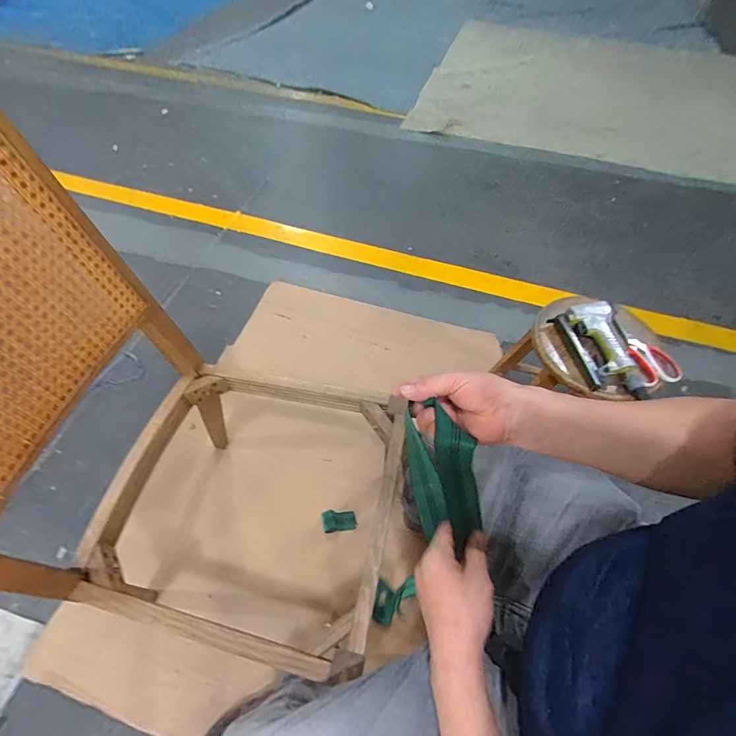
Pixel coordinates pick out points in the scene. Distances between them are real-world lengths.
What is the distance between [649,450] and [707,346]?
1.32m

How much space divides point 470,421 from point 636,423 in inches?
6.37

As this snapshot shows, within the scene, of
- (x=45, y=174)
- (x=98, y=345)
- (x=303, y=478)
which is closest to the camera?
(x=45, y=174)

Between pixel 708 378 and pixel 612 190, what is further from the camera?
pixel 612 190

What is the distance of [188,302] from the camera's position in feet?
4.92

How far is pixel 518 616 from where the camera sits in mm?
426

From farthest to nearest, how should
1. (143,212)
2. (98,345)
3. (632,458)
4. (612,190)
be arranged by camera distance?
(612,190)
(143,212)
(98,345)
(632,458)

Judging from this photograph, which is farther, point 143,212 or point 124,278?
point 143,212

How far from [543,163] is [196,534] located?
7.343 ft

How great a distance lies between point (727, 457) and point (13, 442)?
77.5cm

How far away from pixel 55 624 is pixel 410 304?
134.2cm

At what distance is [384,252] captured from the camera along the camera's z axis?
5.264 ft

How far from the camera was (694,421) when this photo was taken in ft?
1.22

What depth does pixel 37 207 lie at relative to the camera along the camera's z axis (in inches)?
18.56

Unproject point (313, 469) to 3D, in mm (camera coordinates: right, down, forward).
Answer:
(-155, 290, 1105)

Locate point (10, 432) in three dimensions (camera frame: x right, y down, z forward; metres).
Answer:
(-0.432, 0.078, 0.469)

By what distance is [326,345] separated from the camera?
1.36 m

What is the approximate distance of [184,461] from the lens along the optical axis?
3.592 feet

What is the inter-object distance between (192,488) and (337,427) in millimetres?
432

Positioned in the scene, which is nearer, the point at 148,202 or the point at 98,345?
the point at 98,345

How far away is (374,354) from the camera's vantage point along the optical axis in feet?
4.46

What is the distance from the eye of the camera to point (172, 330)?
0.69 meters

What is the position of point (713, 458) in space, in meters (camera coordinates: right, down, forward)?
(0.326, 0.086, 0.367)
